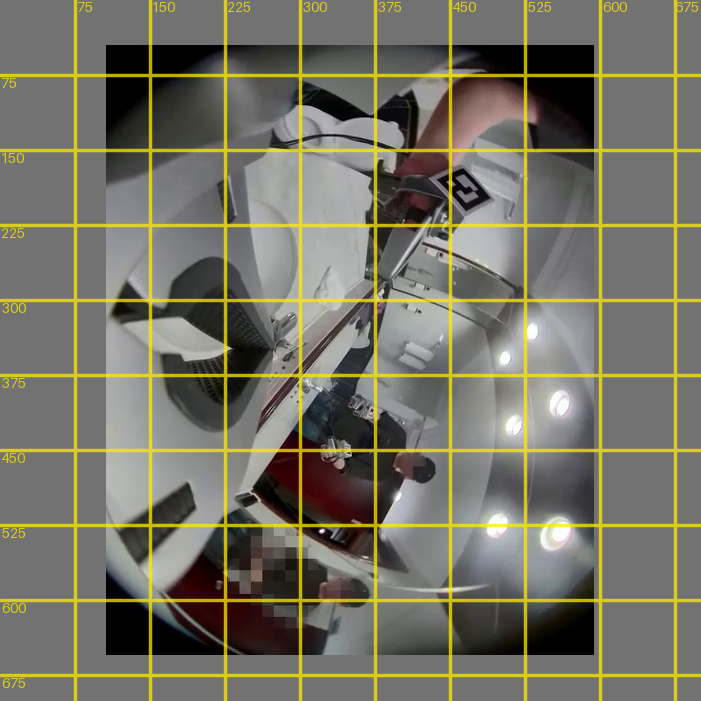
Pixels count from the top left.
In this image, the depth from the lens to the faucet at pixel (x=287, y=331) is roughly 49.0 centimetres.
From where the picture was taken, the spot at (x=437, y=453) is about 127.4 centimetres away.
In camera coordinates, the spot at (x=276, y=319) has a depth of 31.7 centimetres.
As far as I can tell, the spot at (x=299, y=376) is 45.6 centimetres from the camera.
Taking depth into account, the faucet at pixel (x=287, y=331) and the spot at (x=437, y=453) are 190.3 centimetres apart.
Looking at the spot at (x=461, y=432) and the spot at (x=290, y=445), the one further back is the spot at (x=290, y=445).
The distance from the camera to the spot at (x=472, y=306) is 106.9 centimetres.
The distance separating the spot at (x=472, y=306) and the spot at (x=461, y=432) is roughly 123.0 centimetres.
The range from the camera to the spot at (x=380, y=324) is 180.7 centimetres.
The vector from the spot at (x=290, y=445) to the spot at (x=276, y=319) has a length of 157.1 centimetres.
